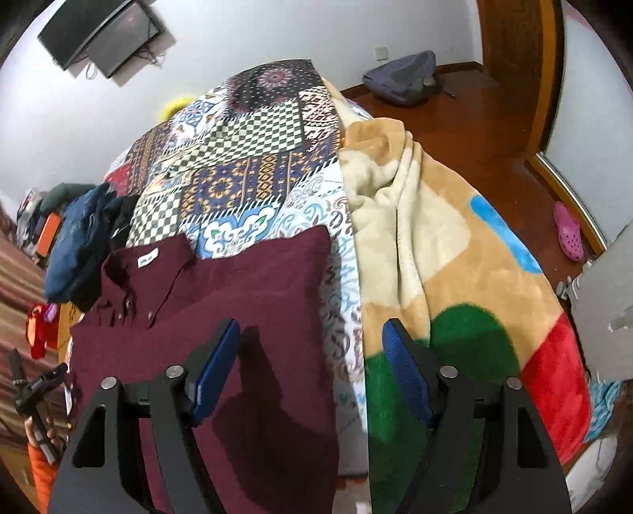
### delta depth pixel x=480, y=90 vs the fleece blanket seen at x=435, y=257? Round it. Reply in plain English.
My estimate is 79 cm.

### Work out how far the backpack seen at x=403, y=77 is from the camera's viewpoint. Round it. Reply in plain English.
Roughly 92 cm from the viewpoint.

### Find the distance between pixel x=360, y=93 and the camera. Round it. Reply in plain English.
Around 124 cm.

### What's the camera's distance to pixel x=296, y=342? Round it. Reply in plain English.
The depth is 11 cm.

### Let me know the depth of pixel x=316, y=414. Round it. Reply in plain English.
Approximately 9 cm.

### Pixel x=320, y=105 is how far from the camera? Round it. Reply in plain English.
The depth is 43 cm.

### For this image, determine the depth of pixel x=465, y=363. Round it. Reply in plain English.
Depth: 12 cm.

